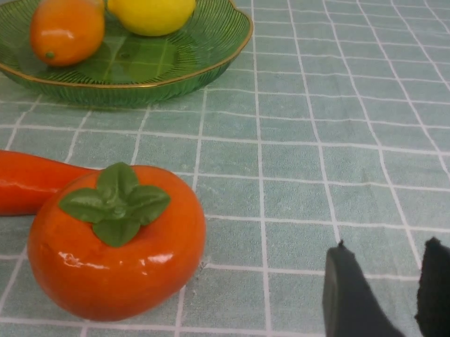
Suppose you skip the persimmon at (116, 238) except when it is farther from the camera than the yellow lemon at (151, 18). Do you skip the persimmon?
Yes.
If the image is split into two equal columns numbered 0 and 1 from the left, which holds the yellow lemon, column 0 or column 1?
Column 0.
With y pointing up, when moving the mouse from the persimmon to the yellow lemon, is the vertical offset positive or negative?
Positive.
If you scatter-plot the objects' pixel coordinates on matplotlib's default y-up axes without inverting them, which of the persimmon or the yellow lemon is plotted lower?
The yellow lemon.
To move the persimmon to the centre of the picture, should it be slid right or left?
Right.
